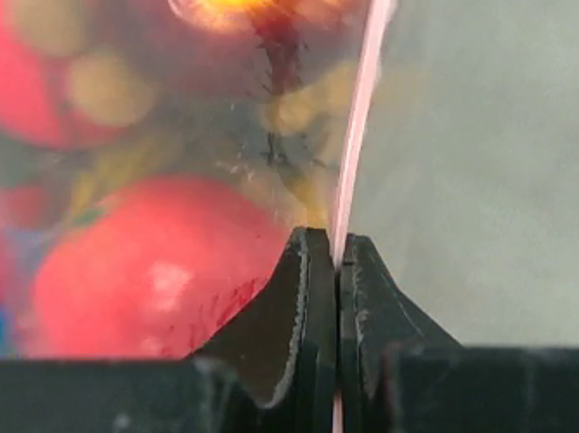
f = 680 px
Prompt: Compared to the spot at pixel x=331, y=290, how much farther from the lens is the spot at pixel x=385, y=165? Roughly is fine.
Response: 24cm

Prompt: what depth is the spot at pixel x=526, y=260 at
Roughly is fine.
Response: 34cm

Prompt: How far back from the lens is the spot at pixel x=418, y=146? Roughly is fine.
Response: 35cm

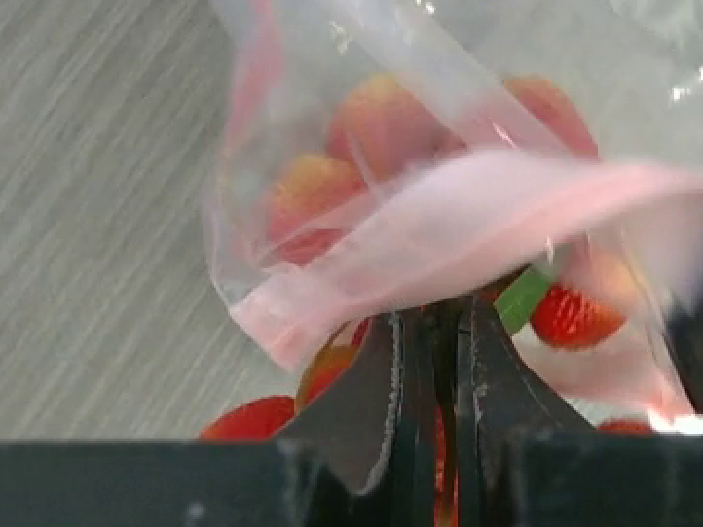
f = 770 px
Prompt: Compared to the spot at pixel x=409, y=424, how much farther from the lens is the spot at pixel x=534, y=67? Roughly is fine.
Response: 26cm

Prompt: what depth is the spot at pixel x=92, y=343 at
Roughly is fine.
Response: 36cm

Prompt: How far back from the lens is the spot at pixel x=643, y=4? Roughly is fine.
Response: 35cm

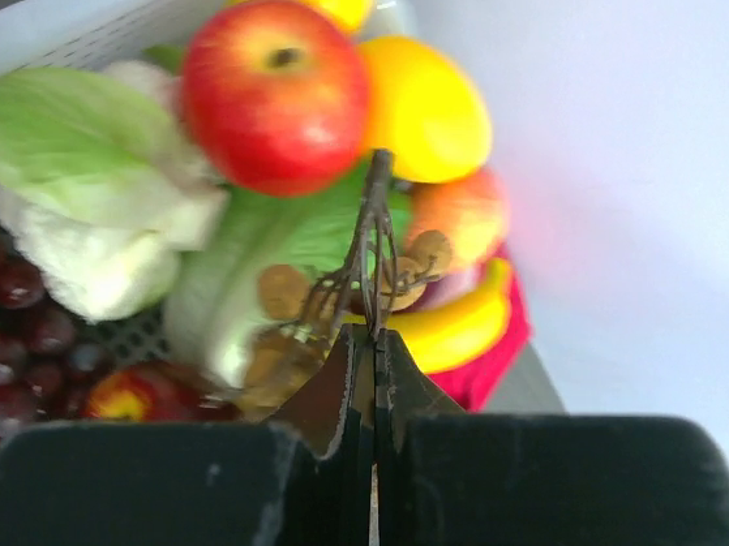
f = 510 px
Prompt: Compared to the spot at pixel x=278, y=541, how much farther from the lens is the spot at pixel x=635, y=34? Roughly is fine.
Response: 26cm

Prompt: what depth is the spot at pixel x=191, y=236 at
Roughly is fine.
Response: 24cm

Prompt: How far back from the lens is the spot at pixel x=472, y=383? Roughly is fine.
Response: 52cm

